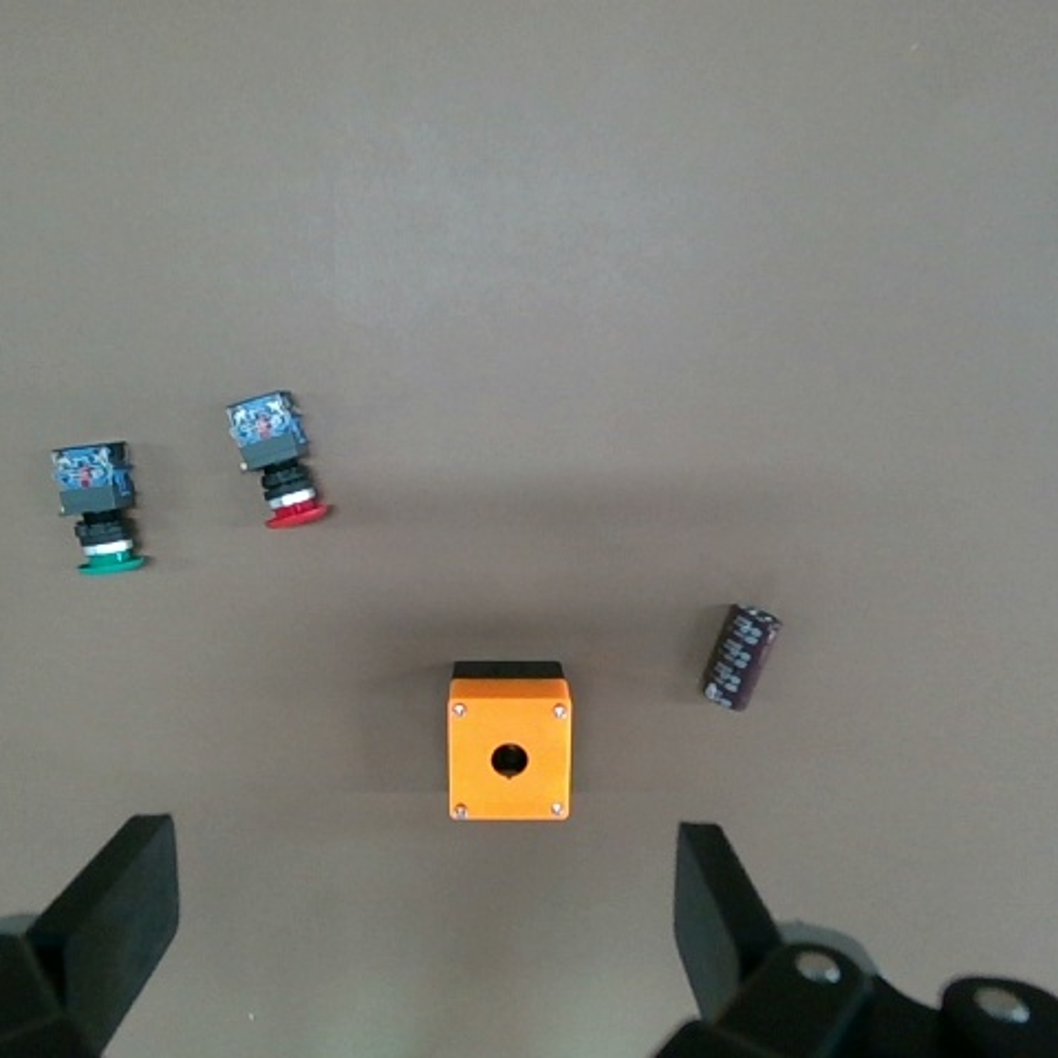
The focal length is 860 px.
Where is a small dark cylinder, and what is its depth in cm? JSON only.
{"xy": [743, 653], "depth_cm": 53.0}
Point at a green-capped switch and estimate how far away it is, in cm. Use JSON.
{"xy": [102, 503], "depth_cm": 50.5}
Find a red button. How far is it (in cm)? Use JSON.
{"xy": [283, 463], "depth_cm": 50.6}
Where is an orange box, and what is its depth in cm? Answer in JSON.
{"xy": [508, 748], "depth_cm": 52.6}
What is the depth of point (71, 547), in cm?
54.1
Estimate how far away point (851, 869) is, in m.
0.593
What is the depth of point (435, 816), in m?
0.584
